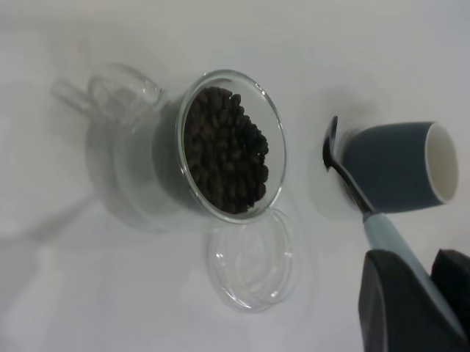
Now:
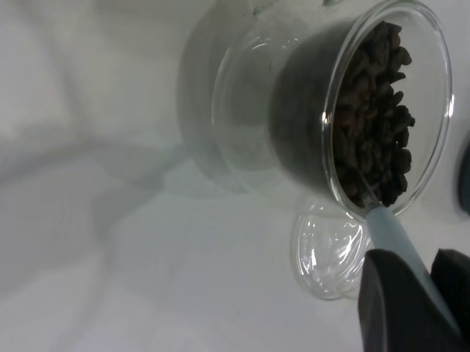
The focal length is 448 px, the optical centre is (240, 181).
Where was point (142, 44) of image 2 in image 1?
[37, 157]
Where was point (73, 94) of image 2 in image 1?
out of view
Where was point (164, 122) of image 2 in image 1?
[72, 208]
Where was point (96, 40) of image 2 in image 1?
[0, 165]
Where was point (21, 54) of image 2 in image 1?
out of view
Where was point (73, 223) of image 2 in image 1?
[17, 307]
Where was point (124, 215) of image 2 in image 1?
[58, 290]
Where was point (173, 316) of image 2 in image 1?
out of view
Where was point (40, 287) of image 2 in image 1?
out of view
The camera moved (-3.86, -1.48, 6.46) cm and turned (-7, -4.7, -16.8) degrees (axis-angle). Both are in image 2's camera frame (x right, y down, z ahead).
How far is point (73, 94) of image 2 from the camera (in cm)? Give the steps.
Match in image 1: out of view, so can't triangulate
Depth by eye ≈ 18.6 cm
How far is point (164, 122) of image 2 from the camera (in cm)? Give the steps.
Match in image 1: (72, 208)
Lens distortion: small
With the camera's turn undone = (72, 208) rotated by (7, 4.7, 16.8) degrees = (119, 110)
Disparity in x = 119 - 164 = -45 px
Pixels from centre = 119 - 240 = -121 px
Depth = (focal length · move right - pixels from centre · move ahead) / disparity = (448 · (-3.86) - (-121) · 6.46) / (-45) = (-1729.28 - (-781.66)) / (-45) = -947.62 / (-45) = 21.1 cm
